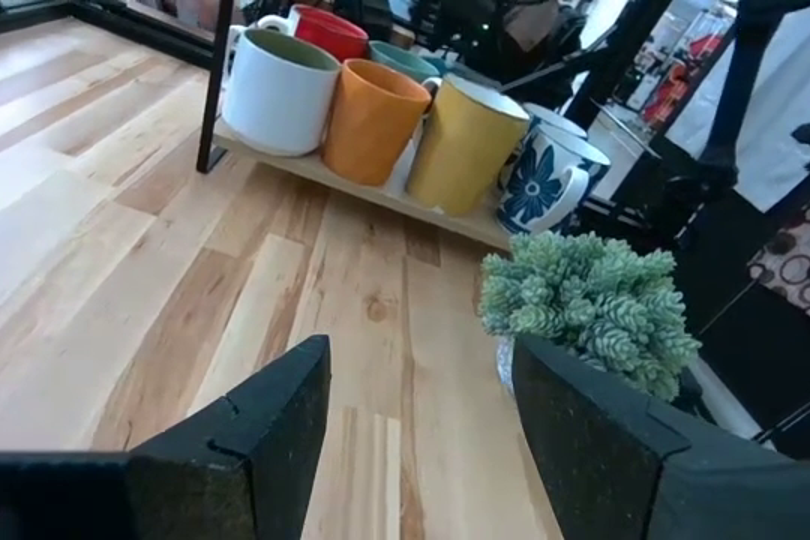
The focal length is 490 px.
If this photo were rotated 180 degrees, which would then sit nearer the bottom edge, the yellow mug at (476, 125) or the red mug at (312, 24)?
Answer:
the red mug
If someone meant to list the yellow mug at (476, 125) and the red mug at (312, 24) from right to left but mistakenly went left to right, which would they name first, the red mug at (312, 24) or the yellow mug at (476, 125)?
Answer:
the red mug
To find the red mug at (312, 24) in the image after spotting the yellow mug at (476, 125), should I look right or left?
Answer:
left
